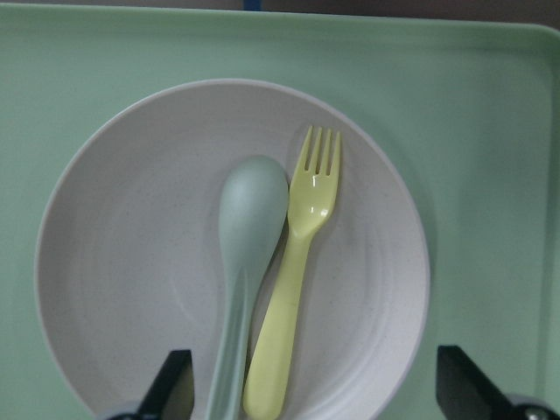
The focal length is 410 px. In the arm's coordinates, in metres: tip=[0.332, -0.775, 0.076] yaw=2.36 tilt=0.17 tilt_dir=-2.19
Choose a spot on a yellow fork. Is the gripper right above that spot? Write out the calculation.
Yellow fork: pixel (293, 288)
Going straight down, the gripper lands at: (308, 321)
Gap right in the image: about -0.008 m
Gap up in the image: about 0.021 m
Image right, in the arm's axes = (cos(yaw), sin(yaw)) = (cos(2.36), sin(2.36)) = (-0.710, 0.704)
Image up, in the arm's axes = (-sin(yaw), cos(yaw)) = (-0.704, -0.710)
Move = gap right * image right + gap up * image up = -0.008 * (-0.710, 0.704) + 0.021 * (-0.704, -0.710) = (-0.009, -0.021) m
Goal = tip + move = (0.332, -0.775) + (-0.009, -0.021) = (0.323, -0.796) m
Distance to move = sqrt((-0.009)^2 + (-0.021)^2) = 0.023 m
Lined up (within 0.02 m)? 0.023 >= 0.02, so no
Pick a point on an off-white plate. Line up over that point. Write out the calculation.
Off-white plate: pixel (114, 262)
Going straight down, the gripper lands at: (308, 321)
Gap right in the image: about -0.109 m
Gap up in the image: about 0.035 m
Image right, in the arm's axes = (cos(yaw), sin(yaw)) = (cos(2.36), sin(2.36)) = (-0.710, 0.704)
Image up, in the arm's axes = (-sin(yaw), cos(yaw)) = (-0.704, -0.710)
Move = gap right * image right + gap up * image up = -0.109 * (-0.710, 0.704) + 0.035 * (-0.704, -0.710) = (0.053, -0.102) m
Goal = tip + move = (0.332, -0.775) + (0.053, -0.102) = (0.385, -0.877) m
Distance to move = sqrt(0.053^2 + (-0.102)^2) = 0.115 m
Lined up before the move (within 0.02 m)? 0.115 >= 0.02, so no
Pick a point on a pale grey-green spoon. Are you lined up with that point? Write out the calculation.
Pale grey-green spoon: pixel (250, 228)
Going straight down, the gripper lands at: (308, 321)
Gap right in the image: about -0.029 m
Gap up in the image: about 0.052 m
Image right, in the arm's axes = (cos(yaw), sin(yaw)) = (cos(2.36), sin(2.36)) = (-0.710, 0.704)
Image up, in the arm's axes = (-sin(yaw), cos(yaw)) = (-0.704, -0.710)
Move = gap right * image right + gap up * image up = -0.029 * (-0.710, 0.704) + 0.052 * (-0.704, -0.710) = (-0.016, -0.057) m
Goal = tip + move = (0.332, -0.775) + (-0.016, -0.057) = (0.316, -0.832) m
Distance to move = sqrt((-0.016)^2 + (-0.057)^2) = 0.059 m
Lined up (within 0.02 m)? 0.059 >= 0.02, so no
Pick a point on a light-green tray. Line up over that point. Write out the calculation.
Light-green tray: pixel (489, 115)
Going straight down, the gripper lands at: (308, 321)
Gap right in the image: about 0.104 m
Gap up in the image: about 0.113 m
Image right, in the arm's axes = (cos(yaw), sin(yaw)) = (cos(2.36), sin(2.36)) = (-0.710, 0.704)
Image up, in the arm's axes = (-sin(yaw), cos(yaw)) = (-0.704, -0.710)
Move = gap right * image right + gap up * image up = 0.104 * (-0.710, 0.704) + 0.113 * (-0.704, -0.710) = (-0.153, -0.007) m
Goal = tip + move = (0.332, -0.775) + (-0.153, -0.007) = (0.179, -0.782) m
Distance to move = sqrt((-0.153)^2 + (-0.007)^2) = 0.153 m
Lined up before the move (within 0.02 m)? 0.153 >= 0.02, so no
